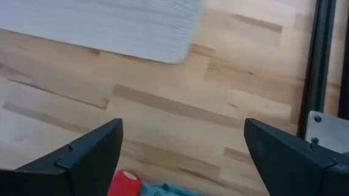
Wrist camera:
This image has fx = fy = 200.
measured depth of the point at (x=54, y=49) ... 32 cm
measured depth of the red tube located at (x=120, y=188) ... 25 cm
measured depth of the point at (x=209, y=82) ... 31 cm
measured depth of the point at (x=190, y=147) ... 29 cm
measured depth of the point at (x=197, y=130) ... 29 cm
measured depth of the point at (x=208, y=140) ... 29 cm
